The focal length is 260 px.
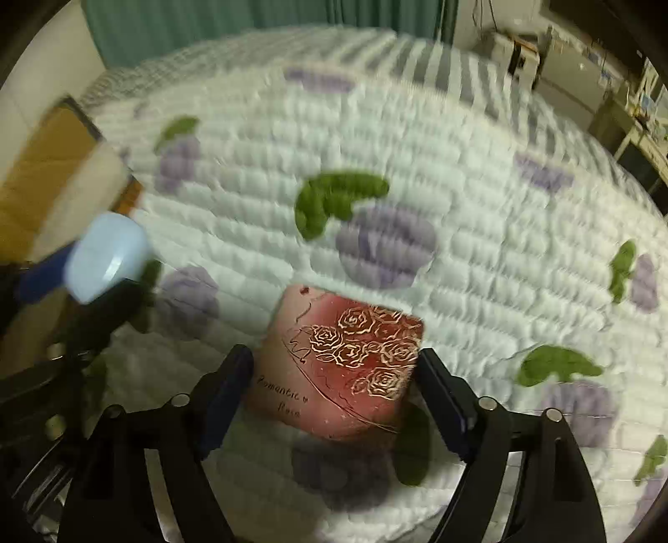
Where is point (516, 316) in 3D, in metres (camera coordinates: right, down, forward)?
(0.093, 0.019, 0.107)

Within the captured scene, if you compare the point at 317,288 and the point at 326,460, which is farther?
the point at 317,288

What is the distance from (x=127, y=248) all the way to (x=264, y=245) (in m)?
0.072

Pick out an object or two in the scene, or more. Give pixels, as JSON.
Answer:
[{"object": "carton", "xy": [42, 167]}]

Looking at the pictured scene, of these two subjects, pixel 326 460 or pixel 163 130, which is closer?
pixel 326 460

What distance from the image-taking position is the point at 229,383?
8.3cm

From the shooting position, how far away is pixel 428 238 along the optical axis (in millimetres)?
115

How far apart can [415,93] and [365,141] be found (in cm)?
4.6

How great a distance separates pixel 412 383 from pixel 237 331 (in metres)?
0.089

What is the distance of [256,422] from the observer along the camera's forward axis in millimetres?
105

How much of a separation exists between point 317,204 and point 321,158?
0.076ft

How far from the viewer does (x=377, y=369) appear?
0.107 metres

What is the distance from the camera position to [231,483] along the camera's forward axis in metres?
0.090

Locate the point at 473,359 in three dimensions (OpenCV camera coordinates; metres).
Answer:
(0.069, 0.039, 0.110)

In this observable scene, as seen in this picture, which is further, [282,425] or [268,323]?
[268,323]

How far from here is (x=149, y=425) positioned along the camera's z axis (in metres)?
0.057

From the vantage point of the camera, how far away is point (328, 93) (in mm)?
111

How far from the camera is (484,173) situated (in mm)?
108
